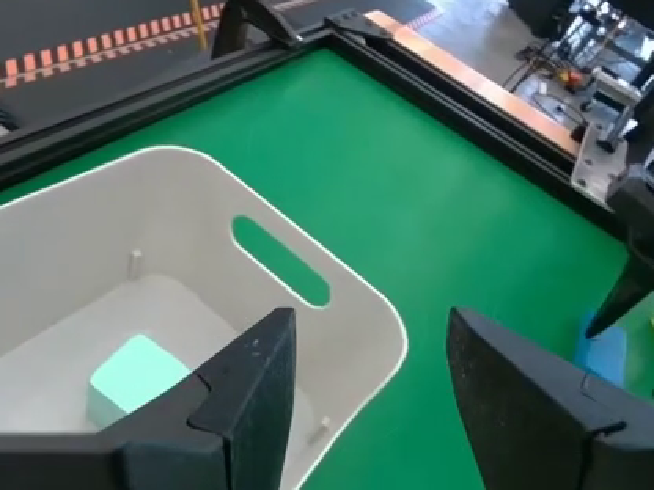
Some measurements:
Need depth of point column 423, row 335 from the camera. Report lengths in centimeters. Roughly 31.3 cm
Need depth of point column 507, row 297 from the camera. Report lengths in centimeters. Roughly 36.4 cm
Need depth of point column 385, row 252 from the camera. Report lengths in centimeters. Roughly 35.1 cm
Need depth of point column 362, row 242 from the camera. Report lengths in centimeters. Roughly 34.9 cm
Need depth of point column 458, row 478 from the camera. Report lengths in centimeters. Roughly 25.6 cm
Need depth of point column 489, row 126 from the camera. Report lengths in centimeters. Roughly 50.5 cm
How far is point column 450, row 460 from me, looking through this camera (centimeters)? Roughly 26.1 cm
